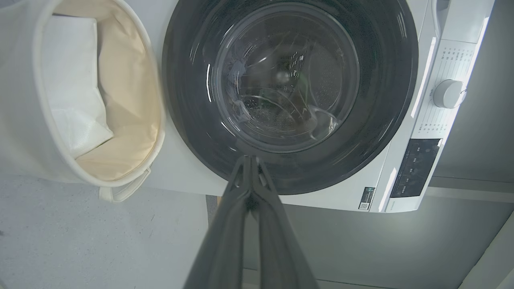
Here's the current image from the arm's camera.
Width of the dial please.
approximately 55 mm
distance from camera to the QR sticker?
approximately 498 mm
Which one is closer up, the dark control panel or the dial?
the dial
